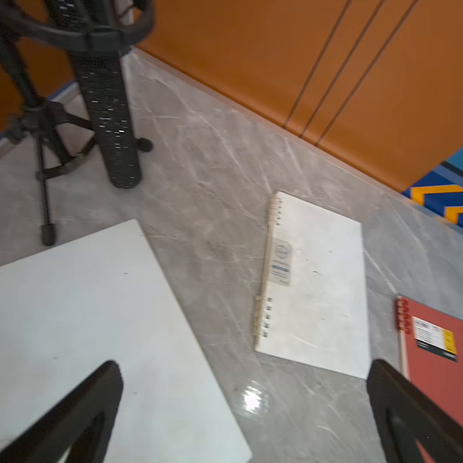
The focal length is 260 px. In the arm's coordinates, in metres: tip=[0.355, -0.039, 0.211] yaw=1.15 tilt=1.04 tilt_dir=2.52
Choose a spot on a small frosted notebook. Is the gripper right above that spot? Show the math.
Small frosted notebook: pixel (453, 364)
Spot straight below the gripper: (183, 385)
Error right in the picture ≈ 0.373 m
Error up in the picture ≈ 0.026 m
Picture right, in the arm's axes = (cos(yaw), sin(yaw)) = (cos(1.15), sin(1.15)) = (0.408, 0.913)
Picture up, in the arm's axes = (-sin(yaw), cos(yaw)) = (-0.913, 0.408)
Move = error right · picture right + error up · picture up = 0.373 · (0.408, 0.913) + 0.026 · (-0.913, 0.408) = (0.128, 0.351) m
Target = tip + move = (0.355, -0.039) + (0.128, 0.351) = (0.483, 0.312) m
Length of the move = √(0.128² + 0.351²) = 0.374 m
Lined up (within 0.02 m)? 0.374 ≥ 0.02, so no
